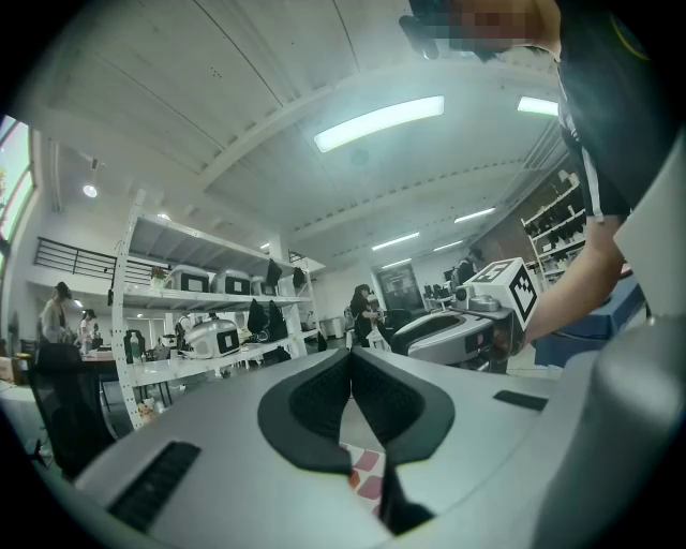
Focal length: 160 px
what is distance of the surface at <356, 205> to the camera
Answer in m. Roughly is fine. around 2.77 meters
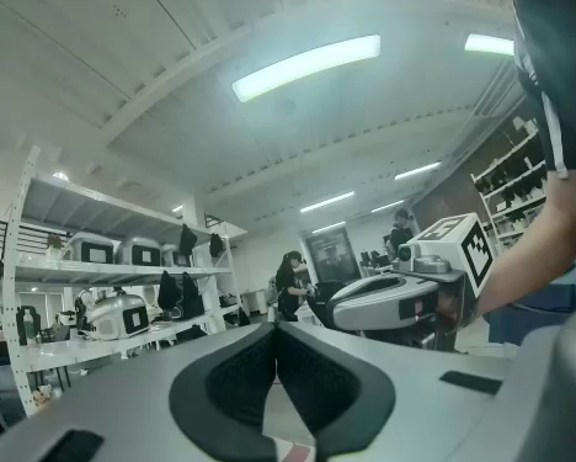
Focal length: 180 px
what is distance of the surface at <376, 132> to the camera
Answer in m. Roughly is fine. around 2.61 meters
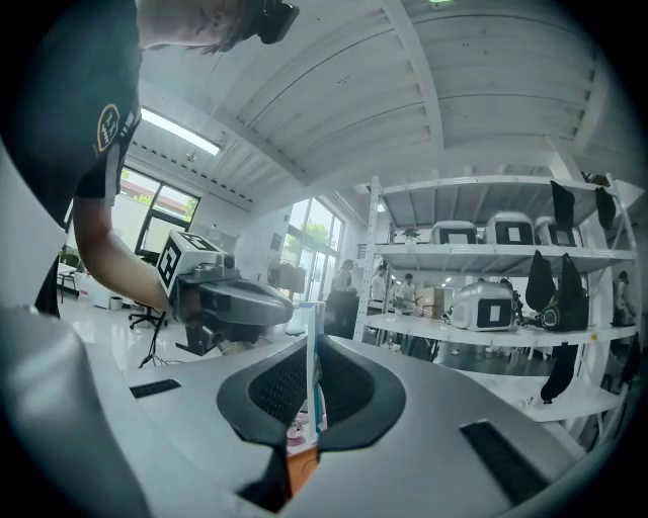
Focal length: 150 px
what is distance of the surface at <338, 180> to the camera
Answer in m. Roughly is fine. around 2.05 meters
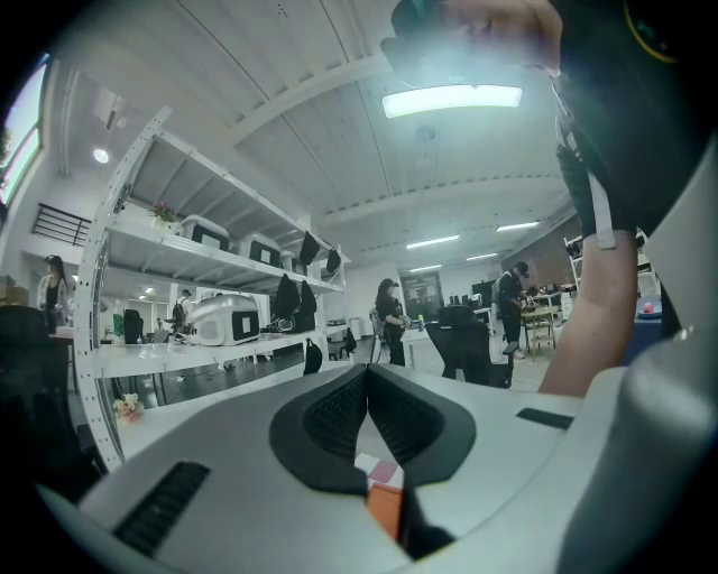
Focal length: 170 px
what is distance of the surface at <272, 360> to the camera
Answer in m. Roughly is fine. around 3.37 meters
